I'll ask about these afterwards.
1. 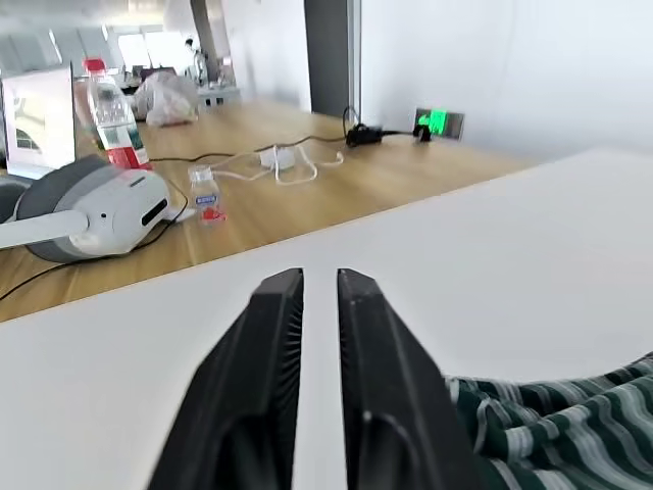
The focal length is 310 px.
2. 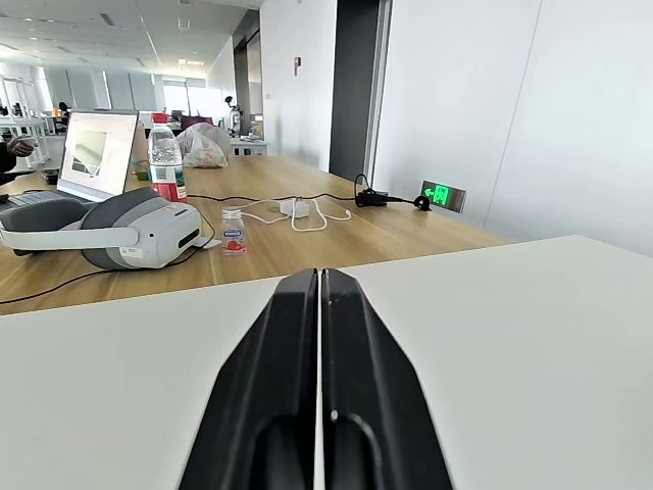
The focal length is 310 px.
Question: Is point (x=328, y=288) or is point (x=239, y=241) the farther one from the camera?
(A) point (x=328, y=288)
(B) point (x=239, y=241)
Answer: B

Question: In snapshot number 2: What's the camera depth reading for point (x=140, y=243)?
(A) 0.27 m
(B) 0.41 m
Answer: B

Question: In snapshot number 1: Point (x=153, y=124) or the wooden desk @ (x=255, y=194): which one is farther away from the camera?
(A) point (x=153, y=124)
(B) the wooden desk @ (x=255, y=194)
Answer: A

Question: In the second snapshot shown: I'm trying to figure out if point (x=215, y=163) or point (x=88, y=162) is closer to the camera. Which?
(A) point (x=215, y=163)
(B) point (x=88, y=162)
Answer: B

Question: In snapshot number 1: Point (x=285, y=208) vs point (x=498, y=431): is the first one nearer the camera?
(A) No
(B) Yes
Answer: A

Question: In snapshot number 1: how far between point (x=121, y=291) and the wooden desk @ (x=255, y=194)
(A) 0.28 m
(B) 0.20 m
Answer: A

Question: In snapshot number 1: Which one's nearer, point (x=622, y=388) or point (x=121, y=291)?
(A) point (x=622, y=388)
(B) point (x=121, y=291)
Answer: A

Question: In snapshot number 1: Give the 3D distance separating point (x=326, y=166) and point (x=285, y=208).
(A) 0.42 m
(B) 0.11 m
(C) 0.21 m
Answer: C

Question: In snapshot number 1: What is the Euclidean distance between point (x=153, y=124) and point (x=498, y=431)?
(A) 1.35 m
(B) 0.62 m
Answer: A

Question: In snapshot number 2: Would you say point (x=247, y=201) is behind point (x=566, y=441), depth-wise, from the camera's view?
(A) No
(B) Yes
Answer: B

